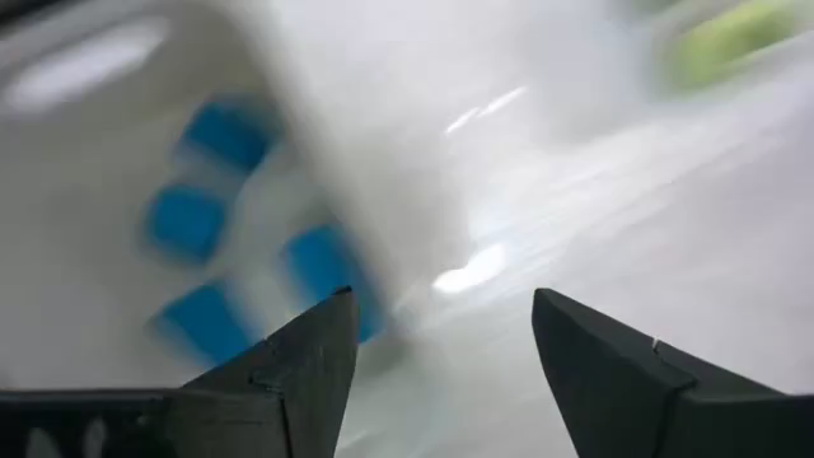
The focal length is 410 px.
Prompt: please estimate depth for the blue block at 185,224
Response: 22.5 cm.

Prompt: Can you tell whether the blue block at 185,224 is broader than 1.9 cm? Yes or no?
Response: Yes.

